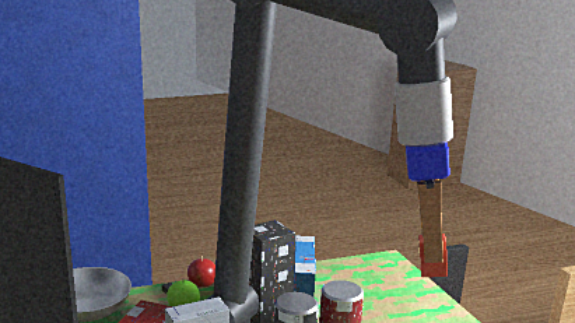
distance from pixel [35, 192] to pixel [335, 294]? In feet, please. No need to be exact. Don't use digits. Two feet
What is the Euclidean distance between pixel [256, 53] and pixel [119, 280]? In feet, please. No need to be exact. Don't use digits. Two feet
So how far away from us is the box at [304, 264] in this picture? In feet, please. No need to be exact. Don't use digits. Four feet
